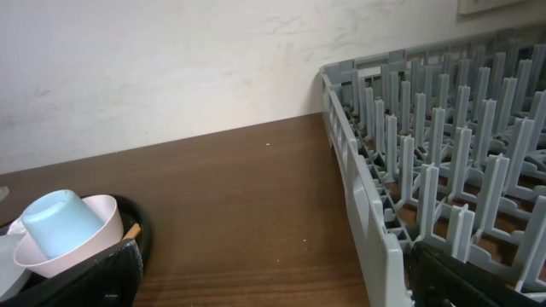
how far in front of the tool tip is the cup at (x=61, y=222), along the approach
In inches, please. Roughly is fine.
7 in.
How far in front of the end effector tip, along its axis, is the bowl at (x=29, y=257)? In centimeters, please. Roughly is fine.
17 cm.
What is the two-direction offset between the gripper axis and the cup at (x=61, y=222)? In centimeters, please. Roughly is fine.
25 cm left, 14 cm down.
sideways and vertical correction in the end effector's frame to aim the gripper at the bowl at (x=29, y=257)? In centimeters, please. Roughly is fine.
29 cm left, 18 cm down.
